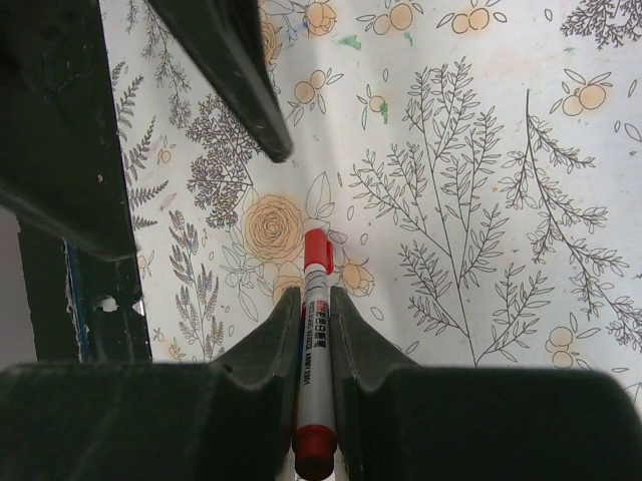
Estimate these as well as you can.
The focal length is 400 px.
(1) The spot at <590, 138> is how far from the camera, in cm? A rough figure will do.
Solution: 17 cm
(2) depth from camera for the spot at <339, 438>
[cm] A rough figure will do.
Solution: 9 cm
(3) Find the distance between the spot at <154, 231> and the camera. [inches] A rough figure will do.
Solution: 10 in
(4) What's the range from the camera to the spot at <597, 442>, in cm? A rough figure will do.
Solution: 3 cm
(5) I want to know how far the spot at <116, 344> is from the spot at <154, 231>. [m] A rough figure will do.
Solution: 0.09 m
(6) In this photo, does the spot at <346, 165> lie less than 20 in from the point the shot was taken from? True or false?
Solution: True
